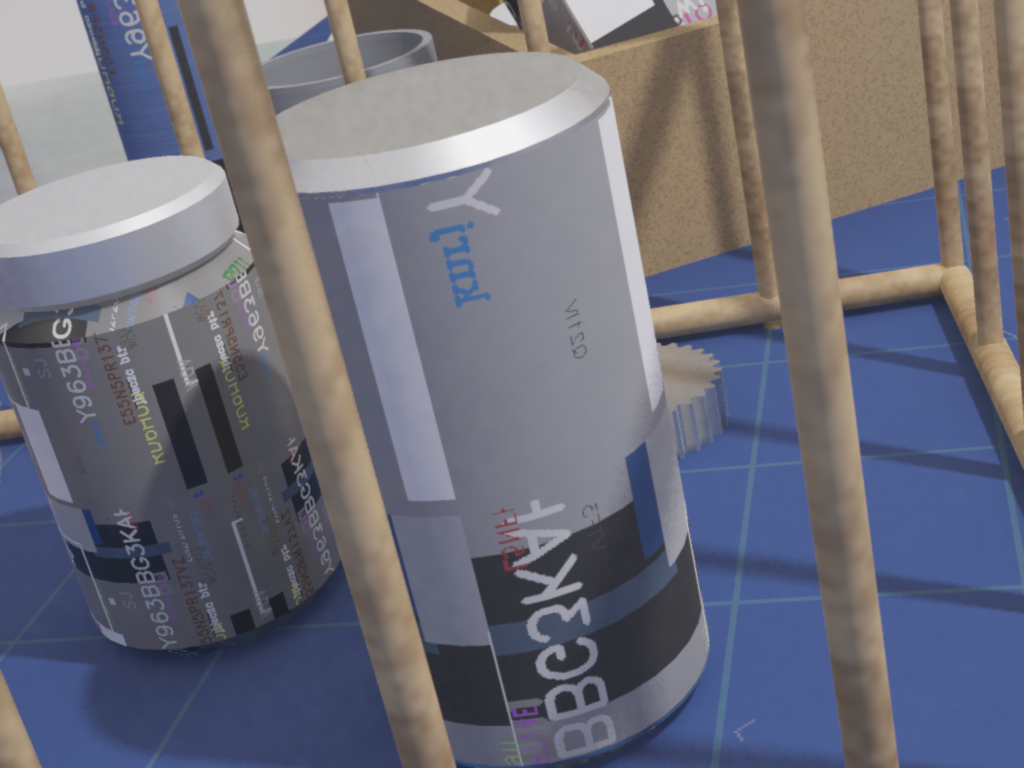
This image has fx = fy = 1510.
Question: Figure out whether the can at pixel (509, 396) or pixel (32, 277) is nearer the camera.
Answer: the can at pixel (509, 396)

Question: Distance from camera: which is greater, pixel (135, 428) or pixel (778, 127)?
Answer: pixel (135, 428)

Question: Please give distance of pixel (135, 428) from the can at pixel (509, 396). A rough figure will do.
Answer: 10 centimeters

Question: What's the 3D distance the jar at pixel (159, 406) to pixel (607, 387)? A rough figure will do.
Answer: 11 centimeters

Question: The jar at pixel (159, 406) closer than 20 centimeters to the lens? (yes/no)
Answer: no

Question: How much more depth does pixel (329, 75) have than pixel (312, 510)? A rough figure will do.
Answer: 19 centimeters

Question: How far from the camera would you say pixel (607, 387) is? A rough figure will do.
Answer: 26 centimeters

